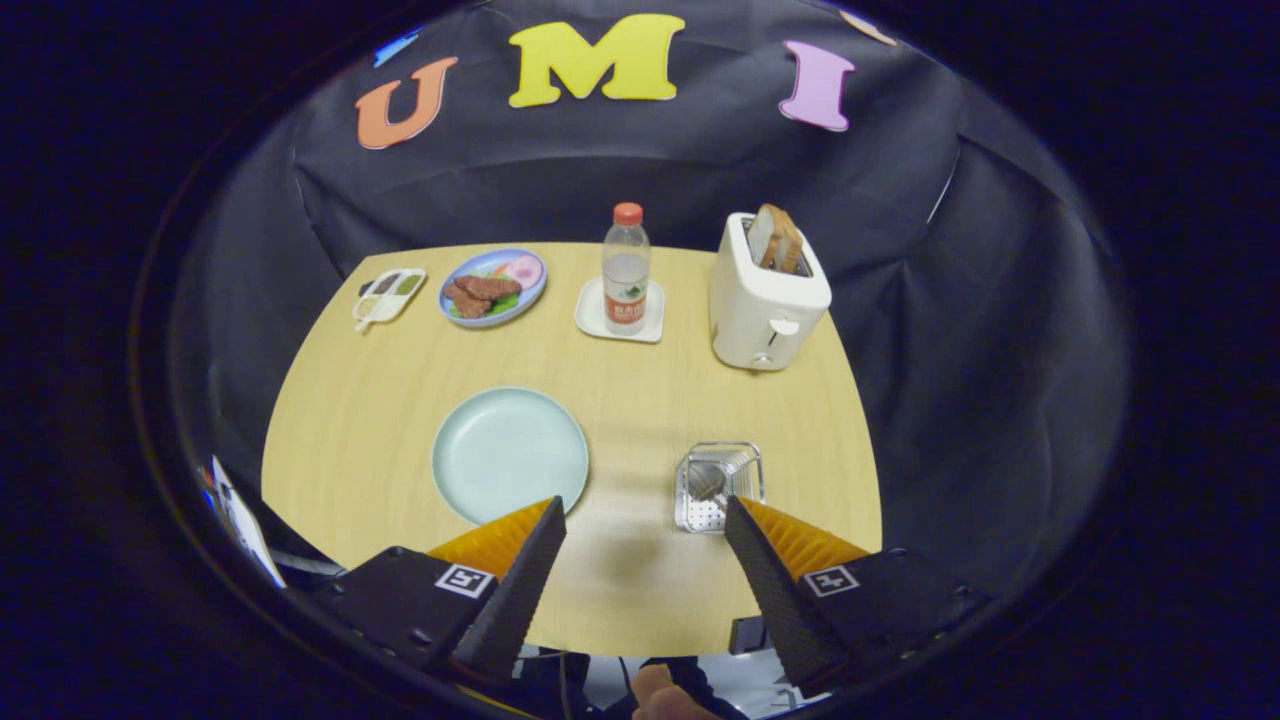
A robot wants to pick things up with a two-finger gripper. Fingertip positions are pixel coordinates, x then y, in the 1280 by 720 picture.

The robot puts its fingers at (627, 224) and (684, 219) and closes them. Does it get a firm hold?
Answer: No

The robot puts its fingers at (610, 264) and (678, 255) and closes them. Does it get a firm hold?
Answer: No

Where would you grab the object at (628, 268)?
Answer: [[607, 220], [652, 232]]

